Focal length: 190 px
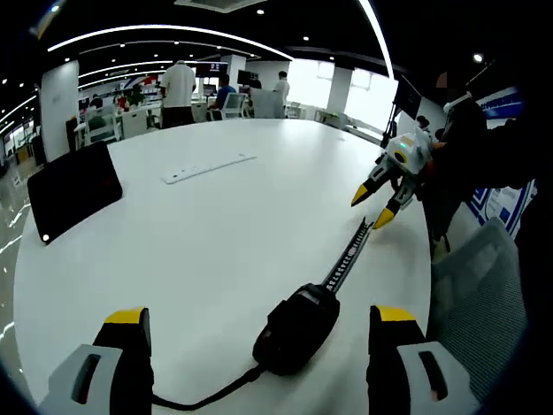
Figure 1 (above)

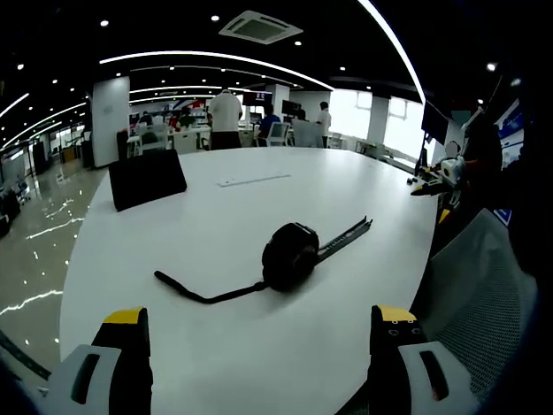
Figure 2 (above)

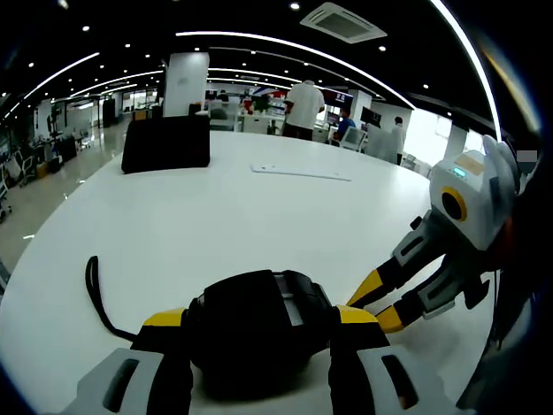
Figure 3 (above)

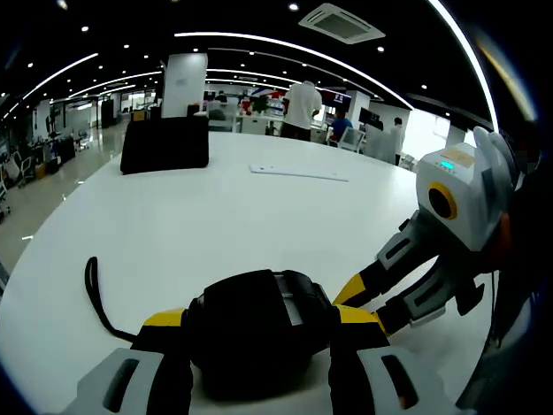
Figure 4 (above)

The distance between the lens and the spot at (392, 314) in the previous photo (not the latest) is 0.120 meters.
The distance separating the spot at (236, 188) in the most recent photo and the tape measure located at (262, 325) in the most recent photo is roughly 0.287 meters.
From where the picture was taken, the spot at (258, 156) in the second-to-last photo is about 0.534 meters away.
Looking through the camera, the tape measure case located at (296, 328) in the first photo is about 0.114 meters away.
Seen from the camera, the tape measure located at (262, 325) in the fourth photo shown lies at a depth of 0.067 meters.
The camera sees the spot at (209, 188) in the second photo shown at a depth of 0.528 meters.
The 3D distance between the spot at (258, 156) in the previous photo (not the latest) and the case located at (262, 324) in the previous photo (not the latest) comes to 0.509 meters.
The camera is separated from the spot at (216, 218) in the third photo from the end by 0.390 meters.
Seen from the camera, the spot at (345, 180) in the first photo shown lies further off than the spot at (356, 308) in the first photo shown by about 0.337 meters.
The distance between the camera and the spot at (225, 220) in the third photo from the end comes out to 0.389 meters.
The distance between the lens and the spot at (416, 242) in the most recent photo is 0.132 meters.
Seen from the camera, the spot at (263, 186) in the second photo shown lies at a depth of 0.585 meters.
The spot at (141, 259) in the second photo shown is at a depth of 0.251 meters.
